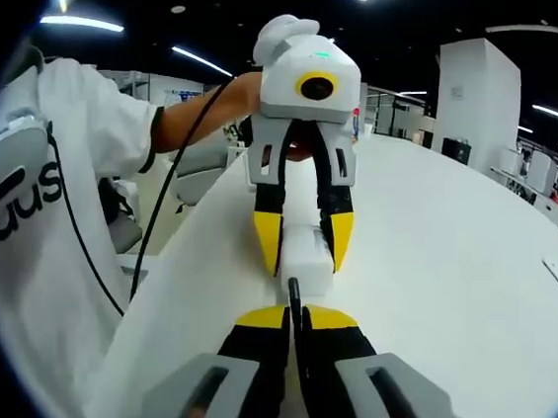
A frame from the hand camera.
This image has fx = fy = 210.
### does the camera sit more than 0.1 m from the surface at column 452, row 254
Yes.

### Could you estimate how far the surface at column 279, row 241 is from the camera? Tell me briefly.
About 0.162 m from the camera.

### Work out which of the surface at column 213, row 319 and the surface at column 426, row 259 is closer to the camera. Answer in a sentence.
The surface at column 213, row 319 is closer to the camera.

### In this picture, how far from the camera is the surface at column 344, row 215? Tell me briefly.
Roughly 0.164 m from the viewpoint.

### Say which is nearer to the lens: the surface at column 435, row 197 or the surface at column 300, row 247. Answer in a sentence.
The closer one is the surface at column 300, row 247.

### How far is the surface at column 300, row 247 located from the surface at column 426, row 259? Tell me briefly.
~0.150 m

